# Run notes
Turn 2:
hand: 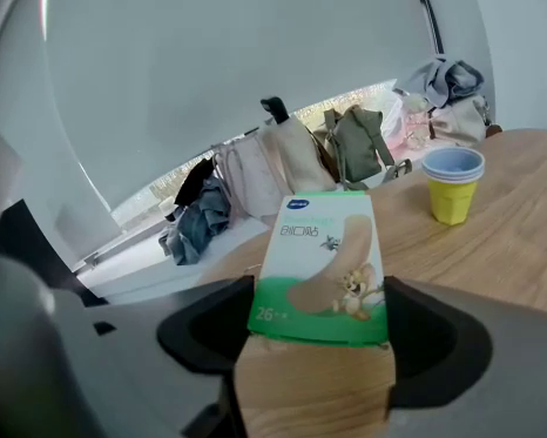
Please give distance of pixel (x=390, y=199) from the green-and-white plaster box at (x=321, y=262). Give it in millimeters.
Looks like 240 mm.

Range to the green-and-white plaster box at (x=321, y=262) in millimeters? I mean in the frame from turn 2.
The green-and-white plaster box at (x=321, y=262) sits about 95 mm away.

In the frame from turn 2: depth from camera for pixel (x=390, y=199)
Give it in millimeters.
255 mm from the camera.

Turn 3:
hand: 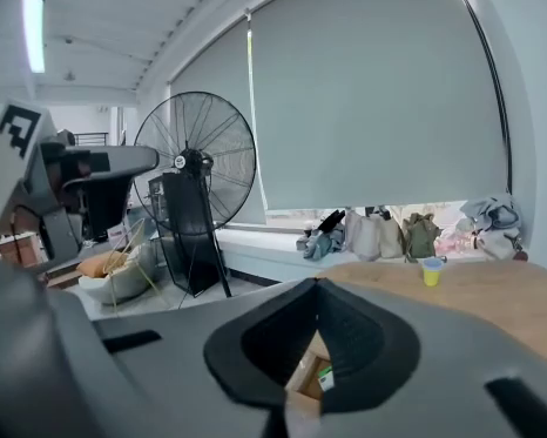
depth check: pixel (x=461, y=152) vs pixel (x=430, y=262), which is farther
Farther: pixel (x=461, y=152)

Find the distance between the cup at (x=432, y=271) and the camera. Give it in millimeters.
Estimated at 441 mm.

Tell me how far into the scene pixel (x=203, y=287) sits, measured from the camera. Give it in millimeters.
The depth is 1639 mm.

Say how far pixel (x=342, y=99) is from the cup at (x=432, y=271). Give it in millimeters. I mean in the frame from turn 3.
My estimate is 1089 mm.

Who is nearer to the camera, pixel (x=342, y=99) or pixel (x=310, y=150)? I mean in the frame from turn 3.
pixel (x=342, y=99)

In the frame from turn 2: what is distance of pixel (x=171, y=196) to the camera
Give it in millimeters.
Approximately 747 mm.

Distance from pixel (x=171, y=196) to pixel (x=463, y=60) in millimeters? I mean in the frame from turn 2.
Just about 1199 mm.

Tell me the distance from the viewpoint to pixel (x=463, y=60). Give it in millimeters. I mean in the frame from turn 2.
It's about 196 mm away.

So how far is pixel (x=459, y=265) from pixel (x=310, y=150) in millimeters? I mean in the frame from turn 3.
That's roughly 1099 mm.

